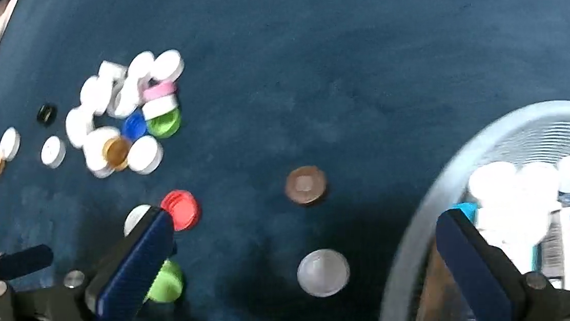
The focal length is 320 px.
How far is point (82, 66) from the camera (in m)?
0.289
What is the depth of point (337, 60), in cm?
24.9
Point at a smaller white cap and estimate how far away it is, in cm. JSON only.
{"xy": [53, 153], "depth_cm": 24.0}
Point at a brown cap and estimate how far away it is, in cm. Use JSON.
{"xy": [306, 183], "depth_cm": 20.6}
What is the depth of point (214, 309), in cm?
18.9
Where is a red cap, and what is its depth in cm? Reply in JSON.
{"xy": [181, 204], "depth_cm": 21.1}
